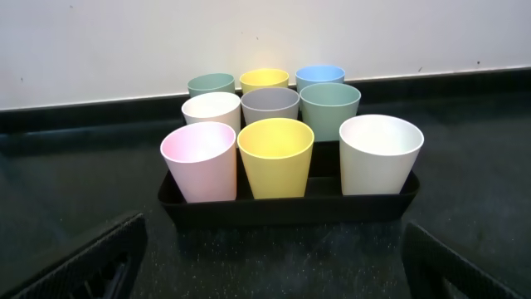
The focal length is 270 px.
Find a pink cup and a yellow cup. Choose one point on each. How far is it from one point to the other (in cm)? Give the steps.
Pink cup: at (197, 148), depth ≈ 29.6 cm
Yellow cup: at (275, 139), depth ≈ 29.7 cm
Difference across the image ≈ 8.6 cm
Depth difference = 29.7 - 29.6 = 0.1 cm
Total distance = √(difference across the image² + depth difference²) = √(8.6² + 0.1²) = 8.6 cm
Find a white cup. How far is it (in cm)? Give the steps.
Position in the image: (380, 144)
Opposite edges: (381, 115), (383, 193)
Size in pixels = √((383 - 381)² + (193 - 115)²) = 78 px
Real size ≈ 7.8 cm
Distance = focal length · real size / size in pixels = 270 · 7.8 / 78 = 27.0 cm
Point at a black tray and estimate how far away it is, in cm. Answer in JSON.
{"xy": [323, 207], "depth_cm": 27.0}
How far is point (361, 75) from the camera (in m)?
0.473
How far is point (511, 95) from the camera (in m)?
0.489
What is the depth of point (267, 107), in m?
0.373
